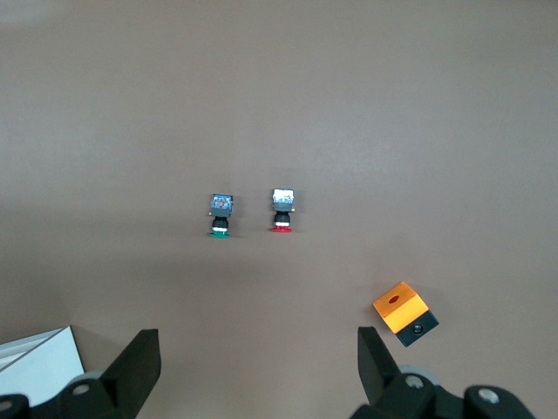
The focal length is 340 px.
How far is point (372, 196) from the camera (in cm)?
62.0
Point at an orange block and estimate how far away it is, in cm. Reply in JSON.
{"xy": [399, 305], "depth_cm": 56.7}
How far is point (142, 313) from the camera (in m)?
0.652
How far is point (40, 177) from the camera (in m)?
0.632
